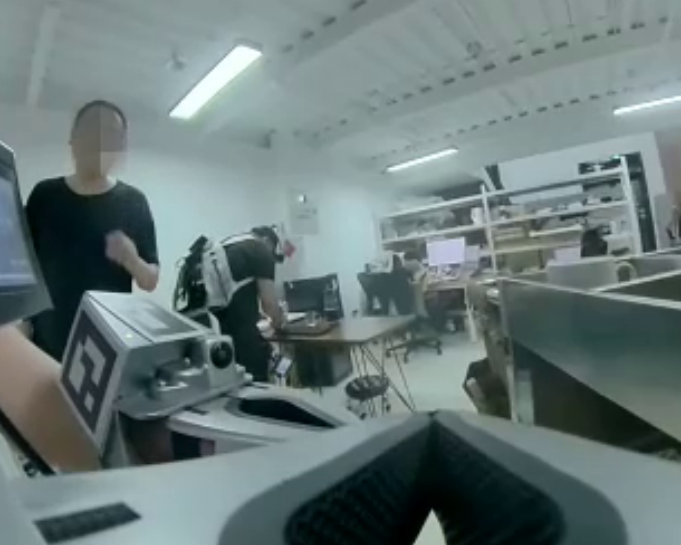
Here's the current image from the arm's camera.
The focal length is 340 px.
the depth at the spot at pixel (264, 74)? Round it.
2.7 meters
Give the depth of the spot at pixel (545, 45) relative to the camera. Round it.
2.0 meters
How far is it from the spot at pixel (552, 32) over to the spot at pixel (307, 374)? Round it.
3.6 meters
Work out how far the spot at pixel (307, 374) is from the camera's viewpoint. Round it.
3.1 meters
